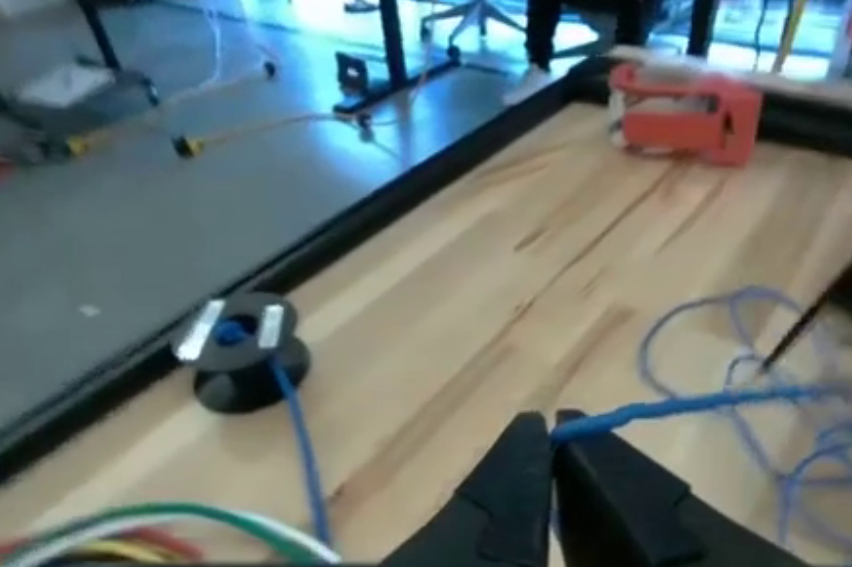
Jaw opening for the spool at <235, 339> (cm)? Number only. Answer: 5.3
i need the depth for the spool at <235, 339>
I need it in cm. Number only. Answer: 34.6
